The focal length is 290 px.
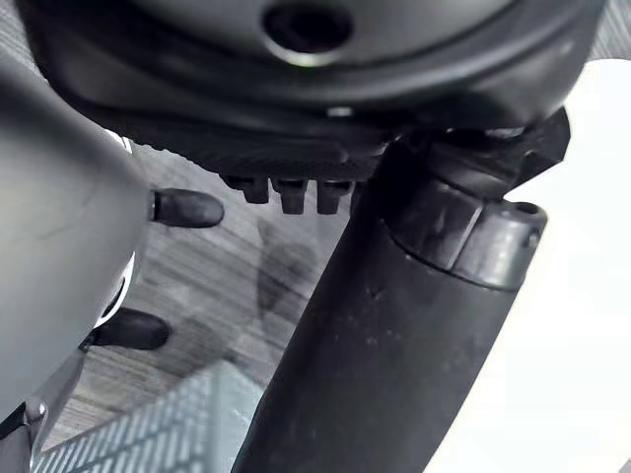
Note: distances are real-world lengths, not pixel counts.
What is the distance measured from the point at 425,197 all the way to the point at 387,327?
0.028 metres

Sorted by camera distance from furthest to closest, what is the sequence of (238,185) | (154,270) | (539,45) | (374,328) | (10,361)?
(154,270), (10,361), (238,185), (374,328), (539,45)

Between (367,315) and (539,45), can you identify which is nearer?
(539,45)

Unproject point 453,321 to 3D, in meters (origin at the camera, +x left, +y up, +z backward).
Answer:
(-0.026, -0.014, -0.061)

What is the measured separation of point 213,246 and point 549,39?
2.059 ft

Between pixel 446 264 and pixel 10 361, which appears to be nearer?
pixel 446 264

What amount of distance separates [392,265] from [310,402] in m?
0.037

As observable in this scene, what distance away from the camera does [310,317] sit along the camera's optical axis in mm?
74

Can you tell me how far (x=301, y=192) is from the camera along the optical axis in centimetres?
11.9

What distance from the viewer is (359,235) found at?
0.069 m

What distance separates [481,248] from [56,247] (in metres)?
0.212

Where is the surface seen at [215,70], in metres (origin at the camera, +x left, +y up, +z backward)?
(0.017, 0.028, -0.046)

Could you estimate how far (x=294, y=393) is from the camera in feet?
0.233

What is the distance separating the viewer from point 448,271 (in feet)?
0.199

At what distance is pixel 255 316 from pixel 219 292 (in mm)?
97

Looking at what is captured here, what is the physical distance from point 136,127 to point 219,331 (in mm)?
644

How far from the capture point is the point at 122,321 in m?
0.535

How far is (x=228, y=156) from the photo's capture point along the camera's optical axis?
6.8cm

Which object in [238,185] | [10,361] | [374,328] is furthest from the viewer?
[10,361]

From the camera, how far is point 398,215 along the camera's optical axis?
0.207ft

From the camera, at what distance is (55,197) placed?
0.158 metres

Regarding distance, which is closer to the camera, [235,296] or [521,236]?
[521,236]

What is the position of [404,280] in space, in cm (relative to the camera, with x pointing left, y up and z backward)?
(-1.6, -0.6, -6.3)
